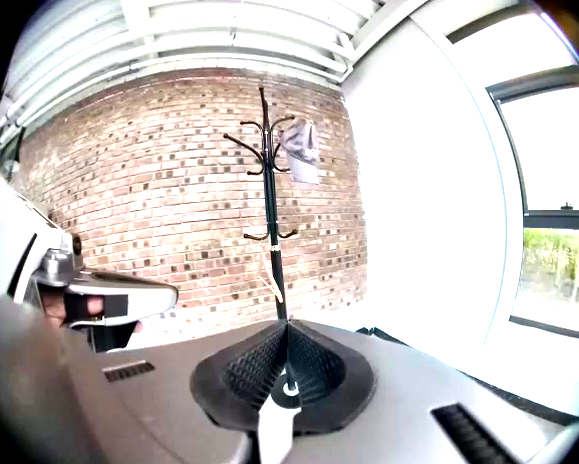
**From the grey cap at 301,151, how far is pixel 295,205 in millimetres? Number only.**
588

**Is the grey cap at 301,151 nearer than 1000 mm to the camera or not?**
Yes

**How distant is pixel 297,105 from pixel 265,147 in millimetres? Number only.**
861

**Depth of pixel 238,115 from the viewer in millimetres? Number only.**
962

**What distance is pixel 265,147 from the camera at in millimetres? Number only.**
696

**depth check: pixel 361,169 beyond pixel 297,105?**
Yes

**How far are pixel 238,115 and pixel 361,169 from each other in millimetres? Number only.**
1168

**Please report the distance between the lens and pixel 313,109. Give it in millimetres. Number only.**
1199

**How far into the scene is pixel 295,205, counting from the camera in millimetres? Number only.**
1102

